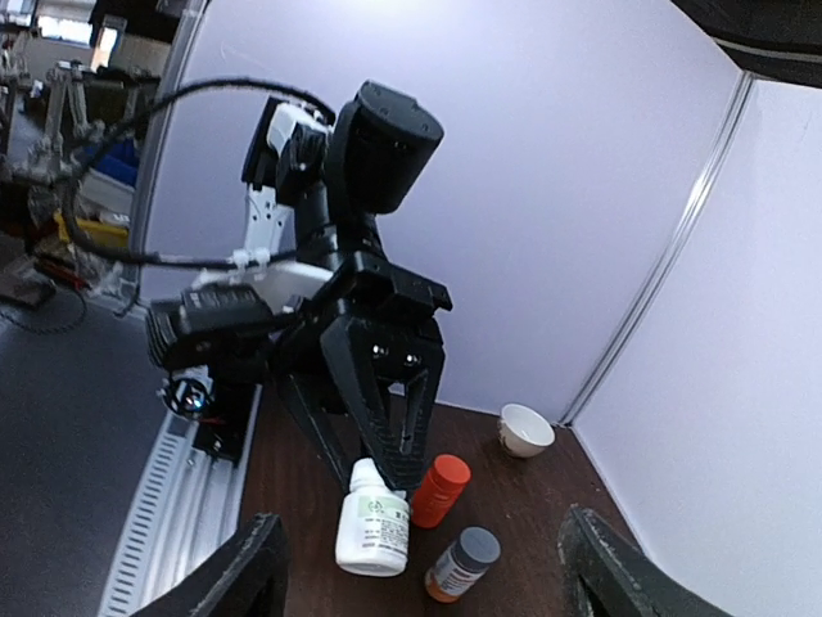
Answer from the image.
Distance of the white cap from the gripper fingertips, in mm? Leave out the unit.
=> 95
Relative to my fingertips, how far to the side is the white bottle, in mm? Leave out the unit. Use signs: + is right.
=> -19
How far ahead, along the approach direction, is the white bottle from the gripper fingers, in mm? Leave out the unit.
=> 46
